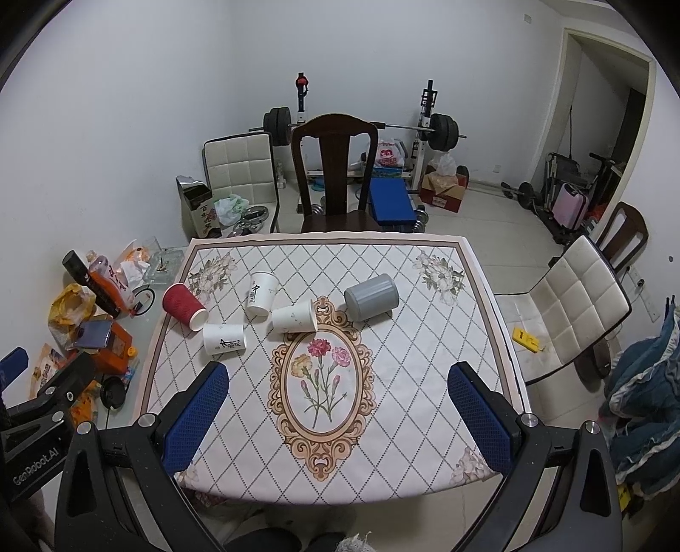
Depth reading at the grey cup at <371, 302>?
55.5 centimeters

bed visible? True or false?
false

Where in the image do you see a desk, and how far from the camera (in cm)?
<425, 340>, 57.2 centimeters

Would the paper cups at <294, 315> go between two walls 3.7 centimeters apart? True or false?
false

